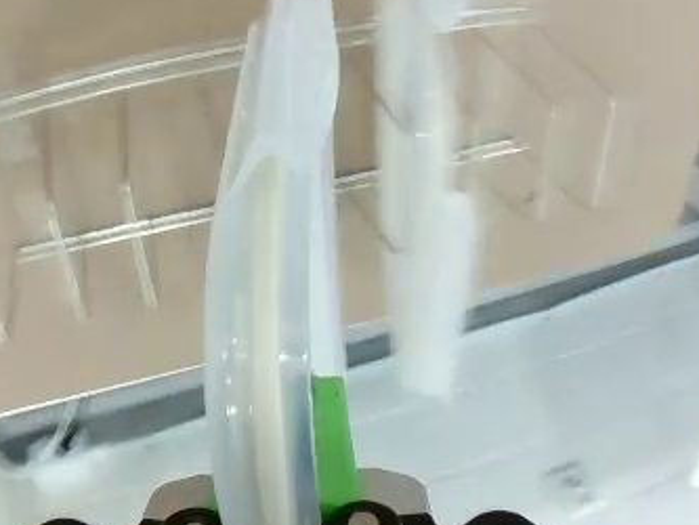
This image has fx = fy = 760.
<question>For this image, is the spot at column 488, row 238 less than 820 millimeters away from the camera?</question>
<answer>Yes</answer>
<question>How far from the camera would you say the rack seen at column 45, row 265 is? (in mm)</question>
<answer>410 millimeters</answer>
<question>Quick one: depth of the spot at column 519, row 446? (in mm)</question>
<answer>1621 millimeters</answer>
